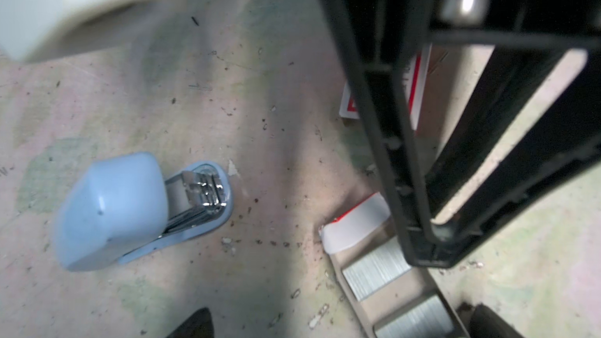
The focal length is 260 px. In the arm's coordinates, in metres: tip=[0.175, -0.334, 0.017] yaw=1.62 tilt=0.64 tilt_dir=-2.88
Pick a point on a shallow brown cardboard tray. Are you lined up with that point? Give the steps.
Shallow brown cardboard tray: at (393, 298)
Going straight down, the gripper lands at: (340, 309)
Error right in the image ≈ 0.021 m
Error up in the image ≈ 0.005 m
Image right, in the arm's axes = (cos(yaw), sin(yaw)) = (cos(1.62), sin(1.62)) = (-0.049, 0.999)
Image up, in the arm's axes = (-sin(yaw), cos(yaw)) = (-0.999, -0.049)
Move = error right · image right + error up · image up = 0.021 · (-0.049, 0.999) + 0.005 · (-0.999, -0.049) = (-0.006, 0.021) m
New position = tip + move = (0.175, -0.334) + (-0.006, 0.021) = (0.169, -0.313) m
Distance to move = √((-0.006)² + 0.021²) = 0.022 m
Lined up (within 0.02 m)? 0.022 ≥ 0.02, so no
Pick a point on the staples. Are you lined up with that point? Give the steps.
Staples: at (376, 268)
Going straight down, the gripper lands at: (340, 309)
Error right in the image ≈ 0.015 m
Error up in the image ≈ 0.015 m
Image right, in the arm's axes = (cos(yaw), sin(yaw)) = (cos(1.62), sin(1.62)) = (-0.049, 0.999)
Image up, in the arm's axes = (-sin(yaw), cos(yaw)) = (-0.999, -0.049)
Move = error right · image right + error up · image up = 0.015 · (-0.049, 0.999) + 0.015 · (-0.999, -0.049) = (-0.016, 0.014) m
New position = tip + move = (0.175, -0.334) + (-0.016, 0.014) = (0.159, -0.320) m
Distance to move = √((-0.016)² + 0.014²) = 0.021 m
Lined up (within 0.02 m)? 0.021 ≥ 0.02, so no
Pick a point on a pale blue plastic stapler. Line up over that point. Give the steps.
Pale blue plastic stapler: at (112, 211)
Going straight down, the gripper lands at: (340, 309)
Error right in the image ≈ -0.059 m
Error up in the image ≈ 0.036 m
Image right, in the arm's axes = (cos(yaw), sin(yaw)) = (cos(1.62), sin(1.62)) = (-0.049, 0.999)
Image up, in the arm's axes = (-sin(yaw), cos(yaw)) = (-0.999, -0.049)
Move = error right · image right + error up · image up = -0.059 · (-0.049, 0.999) + 0.036 · (-0.999, -0.049) = (-0.033, -0.061) m
New position = tip + move = (0.175, -0.334) + (-0.033, -0.061) = (0.142, -0.395) m
Distance to move = √((-0.033)² + (-0.061)²) = 0.069 m
Already lined up (within 0.02 m)? 0.069 ≥ 0.02, so no
